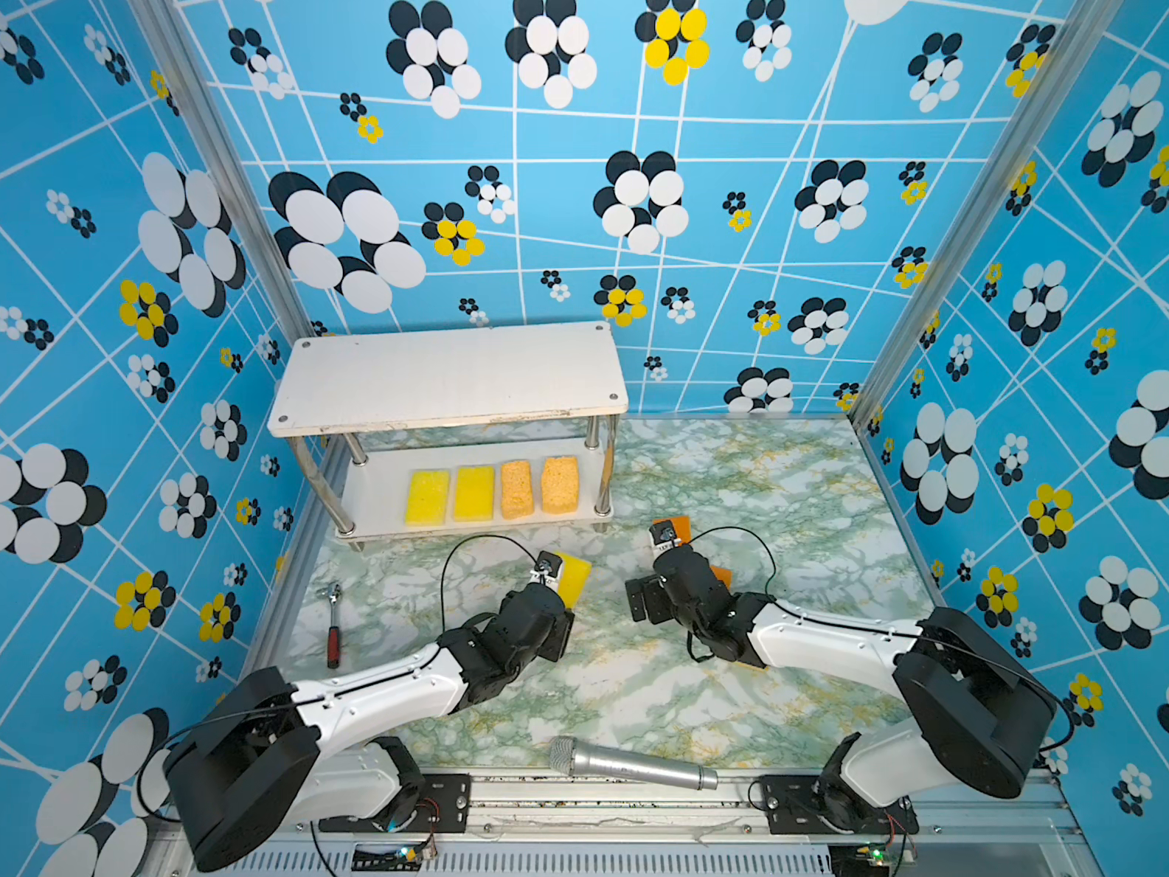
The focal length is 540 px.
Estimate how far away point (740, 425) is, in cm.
121.5
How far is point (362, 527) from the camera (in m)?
0.972
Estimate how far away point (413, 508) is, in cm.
98.0
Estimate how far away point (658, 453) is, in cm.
116.3
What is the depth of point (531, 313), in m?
1.073
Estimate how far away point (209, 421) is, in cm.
83.5
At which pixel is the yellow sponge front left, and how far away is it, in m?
(473, 484), 1.017 m
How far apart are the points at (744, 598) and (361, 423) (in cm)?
55.5
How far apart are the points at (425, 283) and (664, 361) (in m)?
0.513
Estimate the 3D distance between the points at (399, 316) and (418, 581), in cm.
51.6
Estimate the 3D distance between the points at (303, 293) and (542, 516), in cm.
62.1
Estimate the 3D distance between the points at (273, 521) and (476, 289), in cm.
58.3
